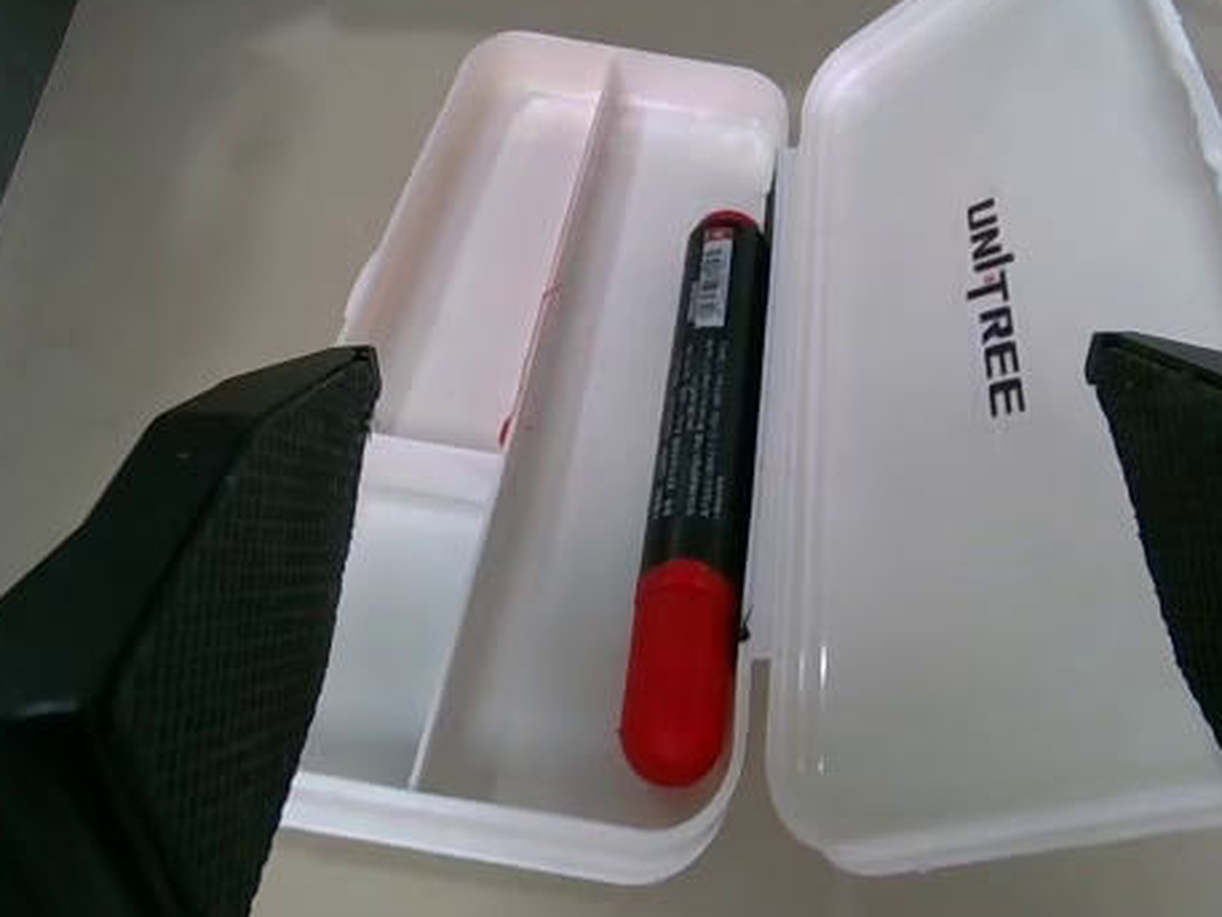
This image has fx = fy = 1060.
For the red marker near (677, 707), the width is 0.019 metres.
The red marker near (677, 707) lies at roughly 0.185 metres from the camera.
